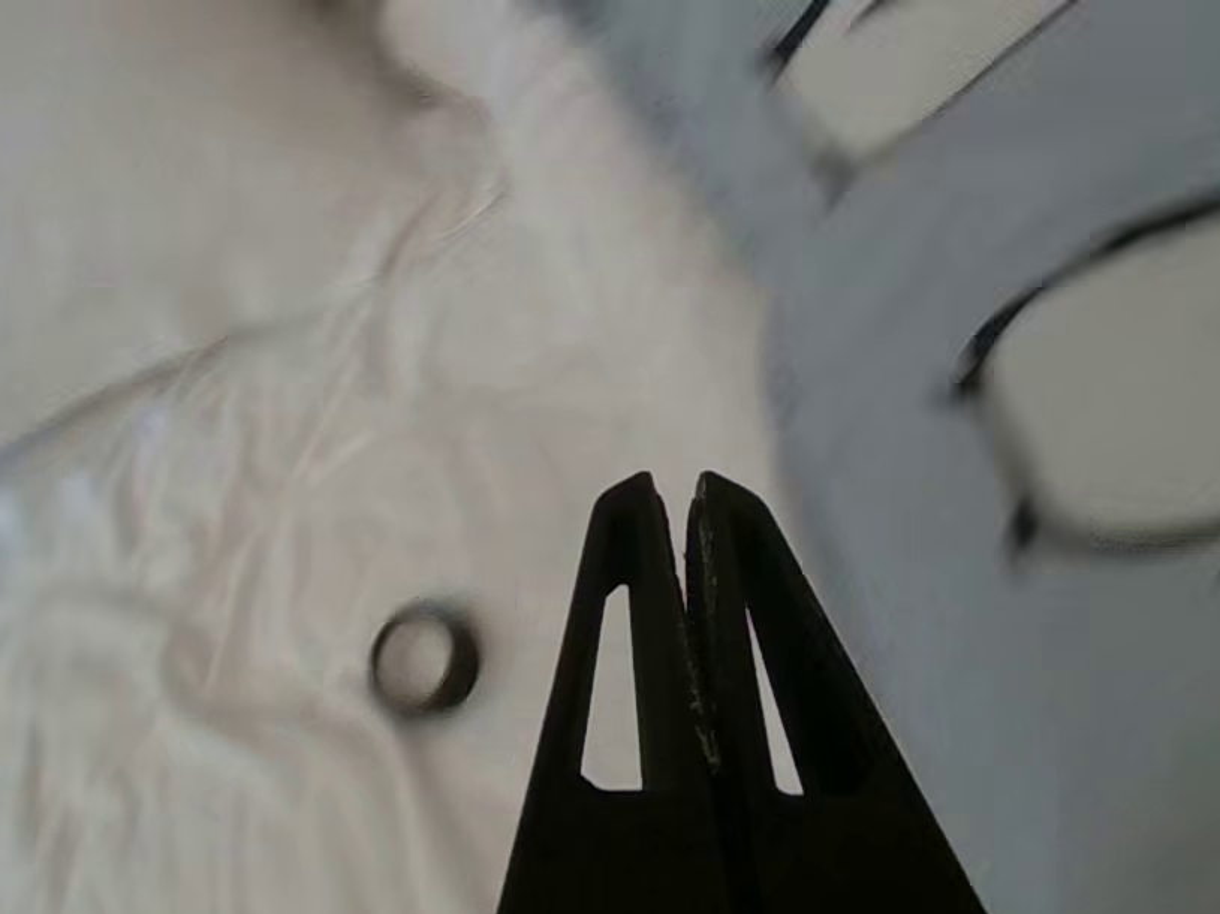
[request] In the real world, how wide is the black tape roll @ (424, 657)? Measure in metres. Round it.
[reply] I'd put it at 0.06 m.
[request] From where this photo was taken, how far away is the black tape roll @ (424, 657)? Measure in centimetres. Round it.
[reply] Approximately 47 cm.
